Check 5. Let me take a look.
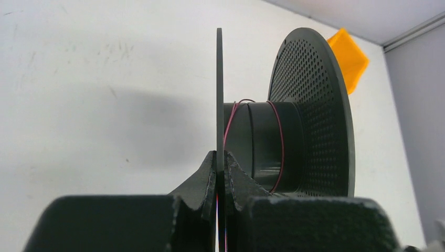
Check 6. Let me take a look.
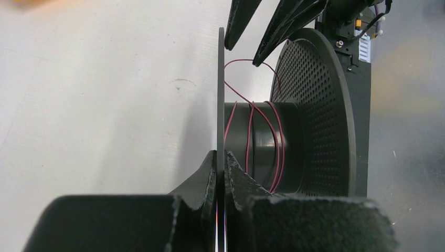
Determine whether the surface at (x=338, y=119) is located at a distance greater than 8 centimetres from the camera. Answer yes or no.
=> yes
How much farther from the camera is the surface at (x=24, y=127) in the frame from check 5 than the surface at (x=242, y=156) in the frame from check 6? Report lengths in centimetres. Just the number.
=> 15.4
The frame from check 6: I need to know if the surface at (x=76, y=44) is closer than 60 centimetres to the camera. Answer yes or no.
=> yes
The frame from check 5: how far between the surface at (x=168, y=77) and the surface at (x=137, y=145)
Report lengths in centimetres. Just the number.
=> 13.9
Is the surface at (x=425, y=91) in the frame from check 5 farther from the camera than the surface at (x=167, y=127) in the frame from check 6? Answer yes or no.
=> yes
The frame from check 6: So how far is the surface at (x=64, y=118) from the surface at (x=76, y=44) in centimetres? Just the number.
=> 12.3
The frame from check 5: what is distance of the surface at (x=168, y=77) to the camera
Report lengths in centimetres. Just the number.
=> 42.7
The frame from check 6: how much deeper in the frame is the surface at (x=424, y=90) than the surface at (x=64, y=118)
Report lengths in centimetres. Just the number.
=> 16.4
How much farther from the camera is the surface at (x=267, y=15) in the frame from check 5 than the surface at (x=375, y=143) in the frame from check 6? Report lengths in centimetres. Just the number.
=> 14.4
